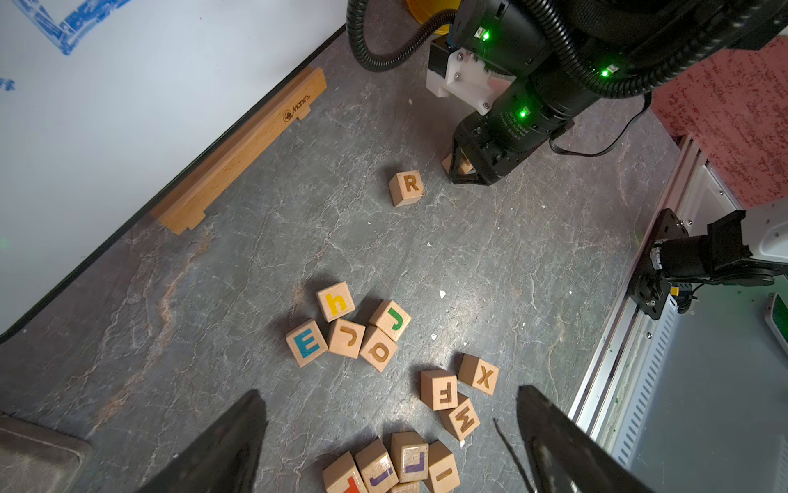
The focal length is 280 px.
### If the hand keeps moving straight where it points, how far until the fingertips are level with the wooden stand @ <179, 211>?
0.138 meters

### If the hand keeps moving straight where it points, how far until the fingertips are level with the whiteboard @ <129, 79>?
0.131 meters

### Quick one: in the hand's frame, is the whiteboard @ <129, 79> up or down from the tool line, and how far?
Up 0.096 meters

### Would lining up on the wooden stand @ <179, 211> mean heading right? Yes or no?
No

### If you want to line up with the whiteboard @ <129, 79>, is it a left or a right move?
Left

